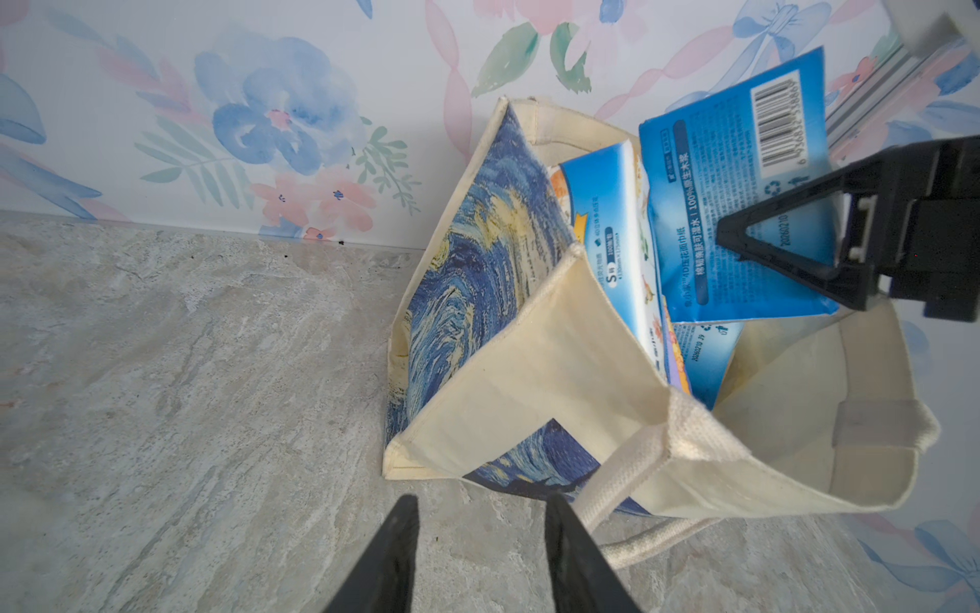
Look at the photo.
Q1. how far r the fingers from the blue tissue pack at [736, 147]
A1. ~0.228 m.

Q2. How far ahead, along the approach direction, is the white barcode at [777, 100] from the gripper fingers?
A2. ~0.151 m.

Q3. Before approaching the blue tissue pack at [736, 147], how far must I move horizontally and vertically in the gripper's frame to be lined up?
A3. Right: 0.147 m and up: 0.078 m.

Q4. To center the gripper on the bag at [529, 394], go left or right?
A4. Right.

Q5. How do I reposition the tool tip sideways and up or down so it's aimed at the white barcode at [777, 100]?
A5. Right: 0.159 m and up: 0.100 m.

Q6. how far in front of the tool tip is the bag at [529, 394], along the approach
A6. ~0.086 m.

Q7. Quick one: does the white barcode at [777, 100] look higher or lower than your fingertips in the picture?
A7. Higher.

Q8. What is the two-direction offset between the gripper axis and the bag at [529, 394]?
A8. Right: 0.025 m and down: 0.034 m.

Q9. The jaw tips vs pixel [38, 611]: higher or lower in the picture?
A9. Higher.

